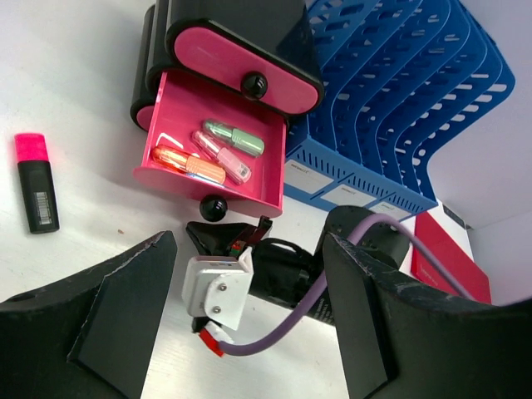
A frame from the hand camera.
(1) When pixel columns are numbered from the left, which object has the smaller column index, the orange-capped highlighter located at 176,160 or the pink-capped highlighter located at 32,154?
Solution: the pink-capped highlighter
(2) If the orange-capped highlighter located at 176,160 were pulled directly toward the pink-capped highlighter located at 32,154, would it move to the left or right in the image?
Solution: left
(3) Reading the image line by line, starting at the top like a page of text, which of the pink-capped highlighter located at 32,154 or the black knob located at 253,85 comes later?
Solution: the pink-capped highlighter
